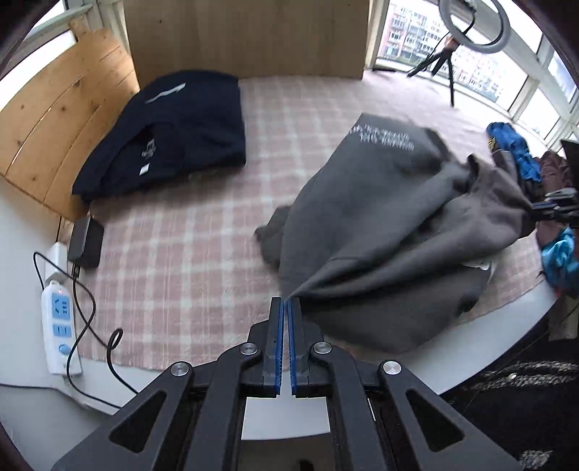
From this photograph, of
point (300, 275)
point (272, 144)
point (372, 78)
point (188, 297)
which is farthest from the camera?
point (372, 78)

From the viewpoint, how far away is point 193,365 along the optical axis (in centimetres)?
19.2

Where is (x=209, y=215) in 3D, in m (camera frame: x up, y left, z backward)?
(0.035, 0.095, -0.263)

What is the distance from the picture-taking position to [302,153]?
0.303 m

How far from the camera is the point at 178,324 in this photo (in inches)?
8.28

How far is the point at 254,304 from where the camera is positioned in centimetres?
22.0

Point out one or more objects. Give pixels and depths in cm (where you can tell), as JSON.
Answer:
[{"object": "desk", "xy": [507, 326]}, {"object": "pink-and-white checked cloth", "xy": [180, 253], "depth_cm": 24.3}, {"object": "black adapter block", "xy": [86, 240]}]

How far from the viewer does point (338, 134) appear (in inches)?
12.66

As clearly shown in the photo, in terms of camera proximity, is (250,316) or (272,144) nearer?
(250,316)

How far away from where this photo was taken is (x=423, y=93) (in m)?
0.426

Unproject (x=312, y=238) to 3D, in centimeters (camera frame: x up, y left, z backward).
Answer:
(0.4, -2.0, -16.8)

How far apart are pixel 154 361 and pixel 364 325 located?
22.2 centimetres

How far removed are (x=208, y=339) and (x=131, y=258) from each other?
0.151 metres

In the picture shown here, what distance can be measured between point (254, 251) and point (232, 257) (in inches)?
1.01

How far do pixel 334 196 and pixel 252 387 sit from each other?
0.475 ft

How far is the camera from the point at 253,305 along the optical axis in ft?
0.722

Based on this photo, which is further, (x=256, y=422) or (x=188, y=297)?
(x=188, y=297)

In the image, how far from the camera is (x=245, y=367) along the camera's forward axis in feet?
0.225
